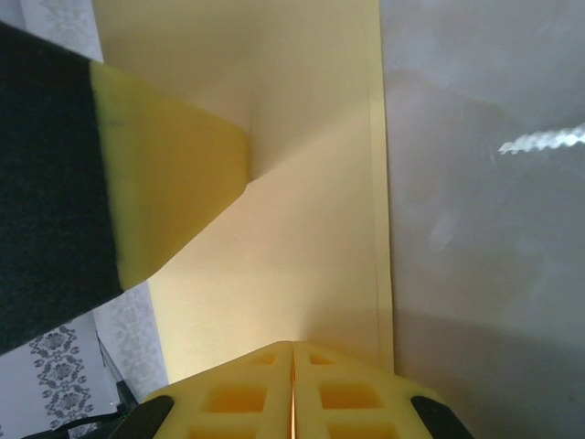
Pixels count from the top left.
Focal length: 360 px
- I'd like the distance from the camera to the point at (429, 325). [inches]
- Around 2.9 in.
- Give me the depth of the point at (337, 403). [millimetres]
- Around 72 mm.
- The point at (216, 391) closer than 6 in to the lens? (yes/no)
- Yes.
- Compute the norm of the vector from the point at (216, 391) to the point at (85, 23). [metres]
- Around 0.301 m.
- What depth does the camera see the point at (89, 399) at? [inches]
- Around 25.2 in.
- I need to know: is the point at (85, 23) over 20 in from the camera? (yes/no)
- No.
